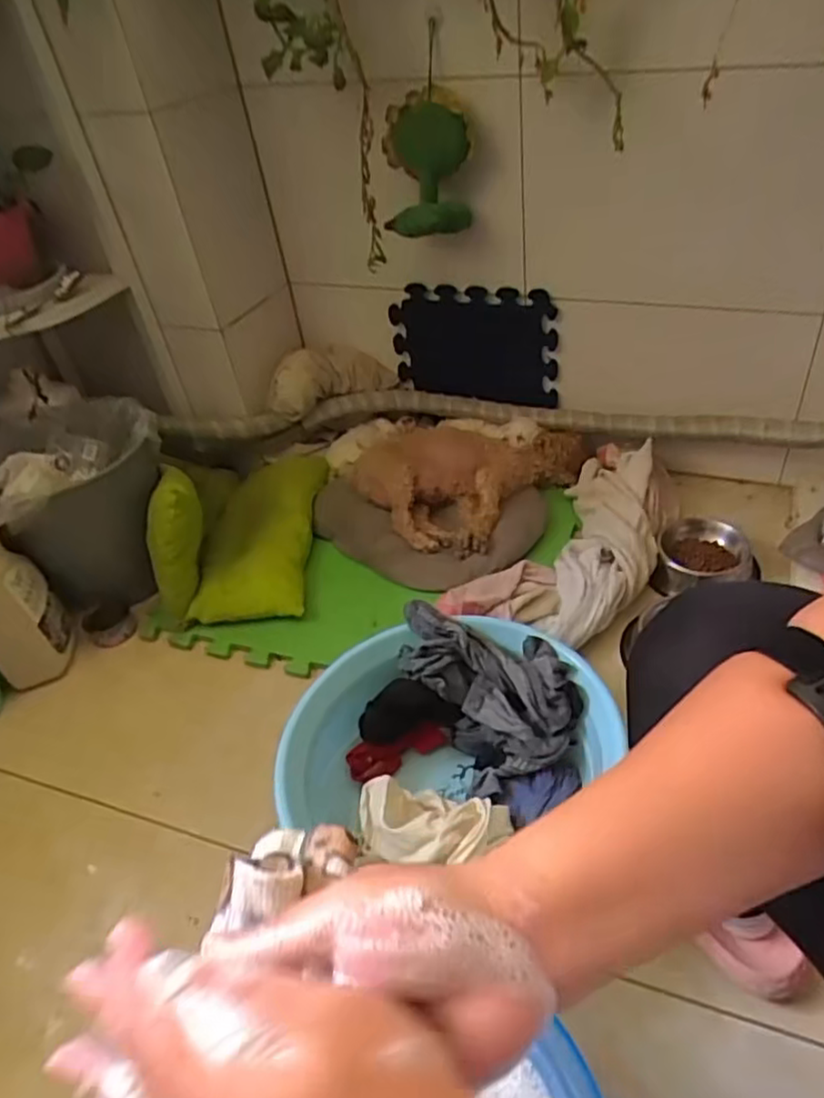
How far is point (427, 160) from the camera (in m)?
0.944
